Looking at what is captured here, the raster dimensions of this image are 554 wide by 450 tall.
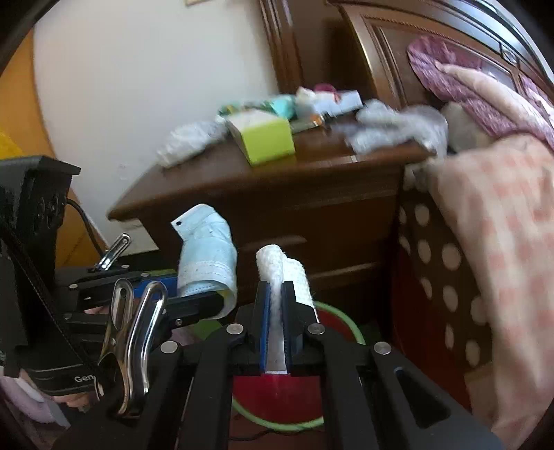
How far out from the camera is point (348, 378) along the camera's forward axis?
5.3 centimetres

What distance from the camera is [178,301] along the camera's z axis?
0.11m

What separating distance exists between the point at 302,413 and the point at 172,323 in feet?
1.53

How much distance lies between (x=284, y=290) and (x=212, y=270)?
0.05 metres

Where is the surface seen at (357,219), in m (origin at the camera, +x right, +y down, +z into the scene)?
(0.115, -0.019, 0.291)

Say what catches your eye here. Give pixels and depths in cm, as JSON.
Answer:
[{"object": "folded white tissue", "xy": [277, 273], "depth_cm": 12.2}]

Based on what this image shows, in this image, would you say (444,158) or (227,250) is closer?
(227,250)

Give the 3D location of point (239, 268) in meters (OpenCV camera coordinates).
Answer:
(-0.063, 0.059, 0.348)

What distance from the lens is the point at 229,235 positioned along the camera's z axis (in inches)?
6.88

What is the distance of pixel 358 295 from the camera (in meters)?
0.42

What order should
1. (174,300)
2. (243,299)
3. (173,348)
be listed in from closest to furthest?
1. (173,348)
2. (174,300)
3. (243,299)

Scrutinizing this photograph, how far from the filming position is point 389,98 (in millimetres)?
310

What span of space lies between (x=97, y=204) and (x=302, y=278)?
92.5 centimetres

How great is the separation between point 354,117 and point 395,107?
0.10 metres

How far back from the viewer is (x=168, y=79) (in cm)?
42.0

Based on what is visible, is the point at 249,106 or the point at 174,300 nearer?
the point at 174,300

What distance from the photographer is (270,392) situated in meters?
0.43

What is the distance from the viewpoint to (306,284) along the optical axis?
0.13 meters
